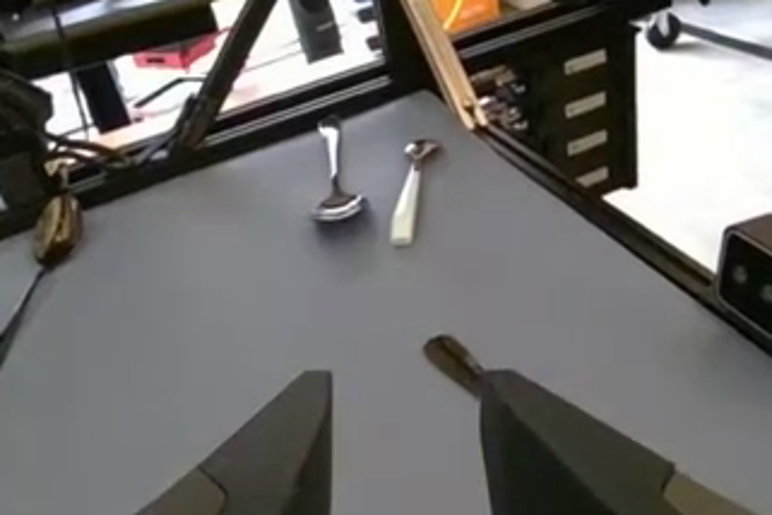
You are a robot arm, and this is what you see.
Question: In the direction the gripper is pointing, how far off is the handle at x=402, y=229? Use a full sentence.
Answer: The remaining forward travel before the fingers are even with the handle at x=402, y=229 is 40.9cm.

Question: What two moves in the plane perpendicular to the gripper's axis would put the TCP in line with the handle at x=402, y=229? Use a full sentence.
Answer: Aligning the claw with the handle at x=402, y=229 in the gripper frame takes 3.6cm right and 10.3cm down.

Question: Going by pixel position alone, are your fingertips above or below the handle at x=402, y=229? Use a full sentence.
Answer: In the image, the fingertips are below the handle at x=402, y=229.

